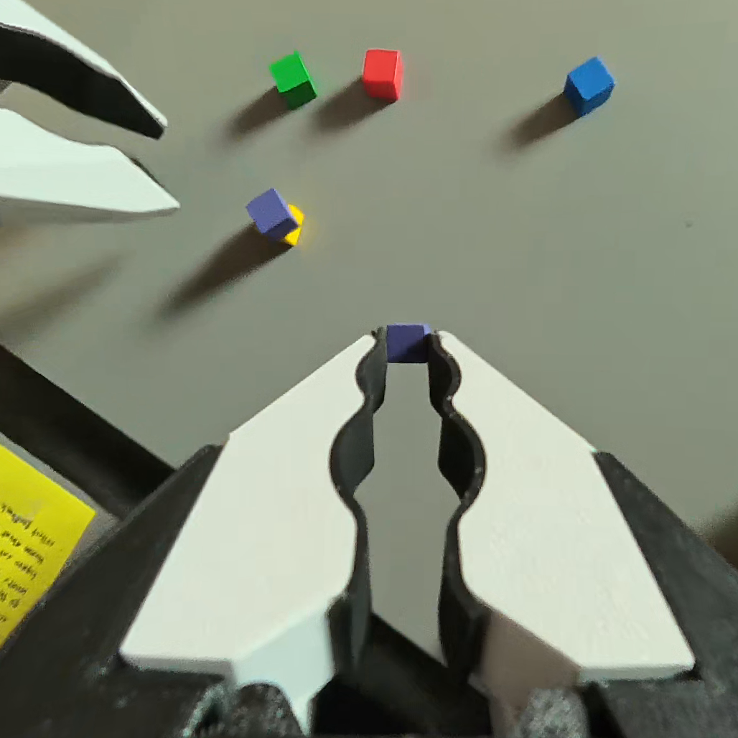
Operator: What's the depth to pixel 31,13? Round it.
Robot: about 16 cm
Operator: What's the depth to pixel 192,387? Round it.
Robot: about 19 cm
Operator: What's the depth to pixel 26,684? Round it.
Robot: about 6 cm
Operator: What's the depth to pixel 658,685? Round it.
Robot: about 6 cm
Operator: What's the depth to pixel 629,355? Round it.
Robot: about 17 cm
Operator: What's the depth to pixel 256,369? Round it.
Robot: about 19 cm
